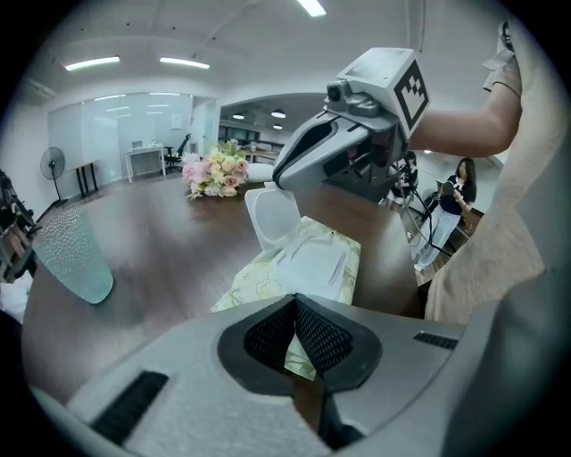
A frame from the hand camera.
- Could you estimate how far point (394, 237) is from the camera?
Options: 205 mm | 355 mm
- 355 mm
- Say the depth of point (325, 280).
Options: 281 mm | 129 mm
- 129 mm
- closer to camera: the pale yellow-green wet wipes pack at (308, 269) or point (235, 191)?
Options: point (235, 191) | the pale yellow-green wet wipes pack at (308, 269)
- the pale yellow-green wet wipes pack at (308, 269)
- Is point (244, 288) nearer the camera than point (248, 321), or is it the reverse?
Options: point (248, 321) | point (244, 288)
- point (248, 321)
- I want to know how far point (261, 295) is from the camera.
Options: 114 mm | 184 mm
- 114 mm
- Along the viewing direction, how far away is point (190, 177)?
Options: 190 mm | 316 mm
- 316 mm
